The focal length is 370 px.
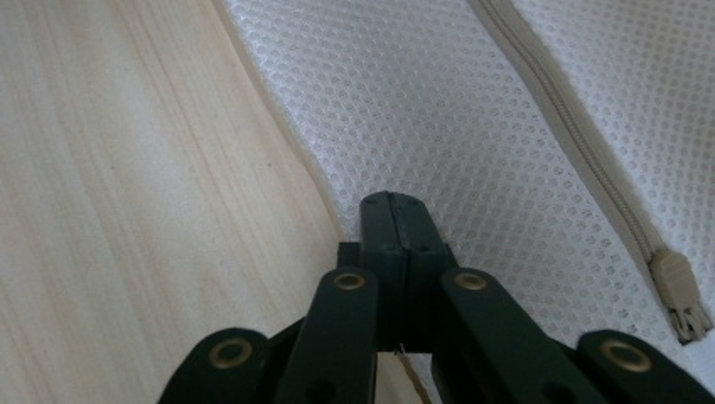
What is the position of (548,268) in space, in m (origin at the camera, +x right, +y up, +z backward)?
(0.054, -0.019, -0.102)

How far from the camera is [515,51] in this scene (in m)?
0.112

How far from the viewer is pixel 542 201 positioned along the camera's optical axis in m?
0.104

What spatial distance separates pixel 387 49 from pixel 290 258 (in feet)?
0.228

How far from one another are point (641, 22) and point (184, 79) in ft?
0.500

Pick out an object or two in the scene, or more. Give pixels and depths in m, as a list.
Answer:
- bag [473,127]: 0.107 m

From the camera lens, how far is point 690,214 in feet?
0.346

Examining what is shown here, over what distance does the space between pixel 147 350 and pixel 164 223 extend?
0.123 feet

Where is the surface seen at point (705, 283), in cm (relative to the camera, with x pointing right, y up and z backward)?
(9.8, -2.3, -10.2)

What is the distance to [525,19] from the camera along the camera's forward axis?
0.372 ft

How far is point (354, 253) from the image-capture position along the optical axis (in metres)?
0.080

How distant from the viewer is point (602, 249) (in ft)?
0.336

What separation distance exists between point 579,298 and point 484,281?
5.9 cm

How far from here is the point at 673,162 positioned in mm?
108

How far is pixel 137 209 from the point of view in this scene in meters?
0.111
